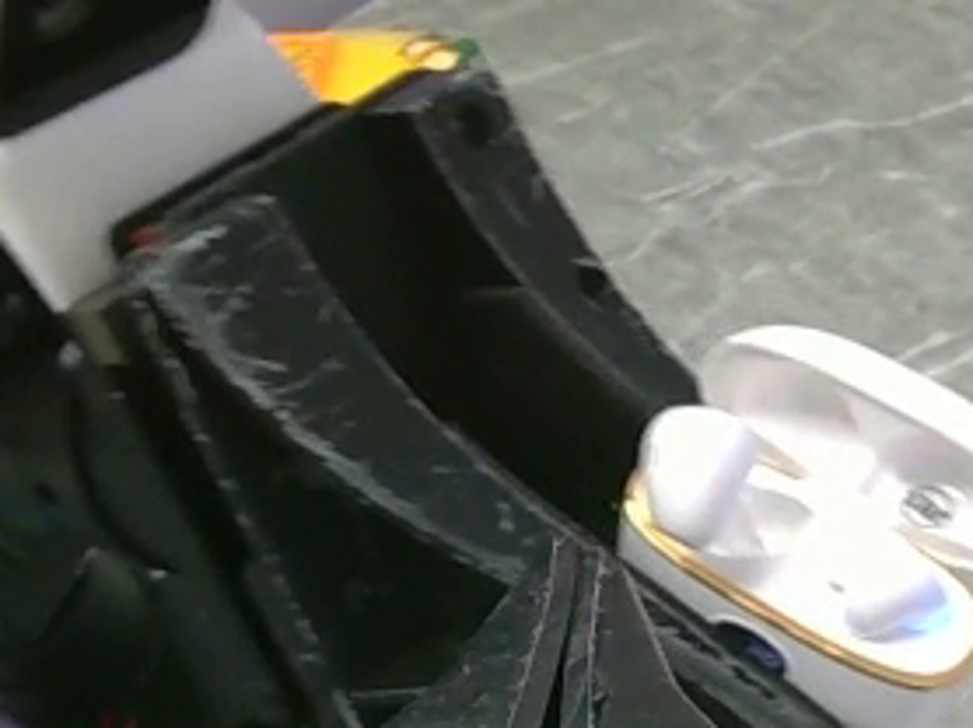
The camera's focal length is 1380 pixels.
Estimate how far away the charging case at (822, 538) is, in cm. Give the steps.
Physical size ≈ 4.6 cm
Edges: (741, 652), (935, 382)
Apparent size = sqrt((935 - 741)^2 + (652 - 382)^2) = 332 px
Depth = focal length * physical size / apparent size = 1380 * 4.6 / 332 = 19.1 cm
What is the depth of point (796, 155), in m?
0.612
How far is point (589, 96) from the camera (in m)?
0.655
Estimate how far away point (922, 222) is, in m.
0.580
